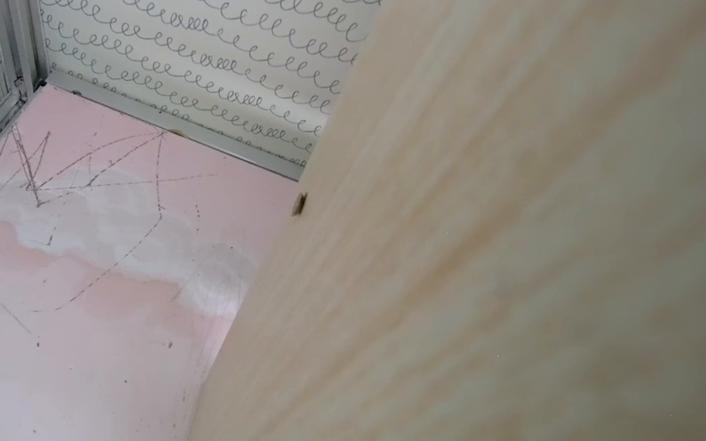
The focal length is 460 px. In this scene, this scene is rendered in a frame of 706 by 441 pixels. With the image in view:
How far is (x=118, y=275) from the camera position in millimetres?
347

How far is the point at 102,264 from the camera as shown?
0.346 m

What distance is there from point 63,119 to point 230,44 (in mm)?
178

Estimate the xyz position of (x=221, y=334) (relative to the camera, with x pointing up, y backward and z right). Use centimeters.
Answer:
(-8.7, -35.6, -10.8)

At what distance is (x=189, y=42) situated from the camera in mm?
424

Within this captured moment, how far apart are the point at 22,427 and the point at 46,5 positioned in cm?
36.4

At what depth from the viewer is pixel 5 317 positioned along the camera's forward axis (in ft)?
0.964

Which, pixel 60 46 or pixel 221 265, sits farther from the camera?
pixel 60 46

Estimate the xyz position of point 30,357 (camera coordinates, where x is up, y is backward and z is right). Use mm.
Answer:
(-92, -288, -230)

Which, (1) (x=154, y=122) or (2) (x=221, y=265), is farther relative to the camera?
(1) (x=154, y=122)

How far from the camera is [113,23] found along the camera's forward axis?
16.27 inches

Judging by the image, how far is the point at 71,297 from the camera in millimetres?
322

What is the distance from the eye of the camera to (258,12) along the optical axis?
0.400m

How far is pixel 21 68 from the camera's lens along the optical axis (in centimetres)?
42.2

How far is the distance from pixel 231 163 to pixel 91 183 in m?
0.138

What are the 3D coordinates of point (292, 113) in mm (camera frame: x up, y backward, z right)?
(103, -474, -66)

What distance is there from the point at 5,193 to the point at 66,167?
0.179 ft

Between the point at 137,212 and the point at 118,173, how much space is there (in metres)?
0.046

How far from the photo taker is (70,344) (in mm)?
304

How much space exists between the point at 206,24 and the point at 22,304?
276 millimetres
